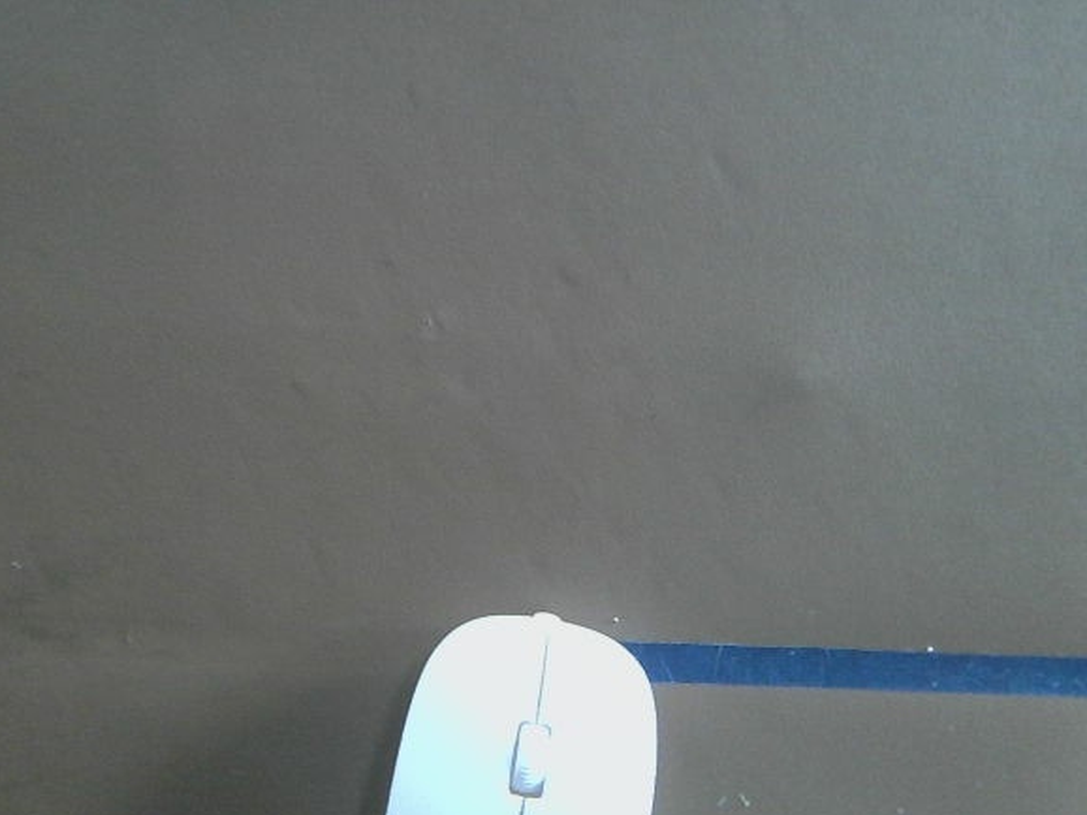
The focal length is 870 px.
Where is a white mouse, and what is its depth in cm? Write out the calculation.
Position in the image: (531, 733)
Endpoints: (405, 727), (655, 727)
Span in the image = 655 - 405 = 250 px
Real span ≈ 5.5 cm
Depth = focal length · real span / span in the image = 870 · 5.5 / 250 = 19.1 cm
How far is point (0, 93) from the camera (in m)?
0.199
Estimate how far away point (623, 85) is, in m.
0.199
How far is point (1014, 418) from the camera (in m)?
0.205
